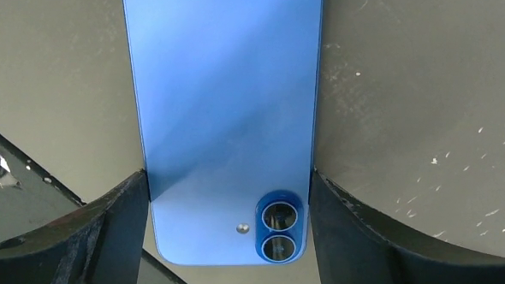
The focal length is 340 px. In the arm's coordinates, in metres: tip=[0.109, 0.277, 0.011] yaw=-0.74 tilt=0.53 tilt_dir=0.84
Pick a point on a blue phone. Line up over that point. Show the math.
Blue phone: at (222, 0)
Where the gripper would land: (232, 179)
Gap right in the image ≈ -0.004 m
Gap up in the image ≈ 0.074 m
Image right, in the arm's axes = (cos(yaw), sin(yaw)) = (cos(-0.74), sin(-0.74)) = (0.738, -0.674)
Image up, in the arm's axes = (-sin(yaw), cos(yaw)) = (0.674, 0.738)
Move = gap right × image right + gap up × image up = -0.004 × (0.738, -0.674) + 0.074 × (0.674, 0.738) = (0.047, 0.057) m
Goal = tip + move = (0.109, 0.277) + (0.047, 0.057) = (0.156, 0.334) m
Distance to move = √(0.047² + 0.057²) = 0.074 m
Lined up before the move (within 0.02 m)? 0.074 ≥ 0.02, so no
